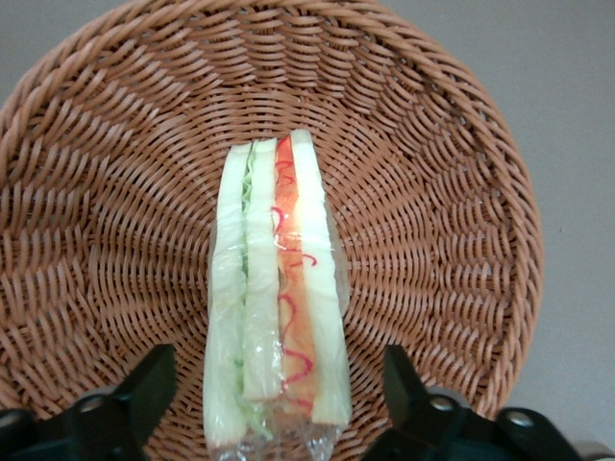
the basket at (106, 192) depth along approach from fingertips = 6.7 cm
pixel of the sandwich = (279, 298)
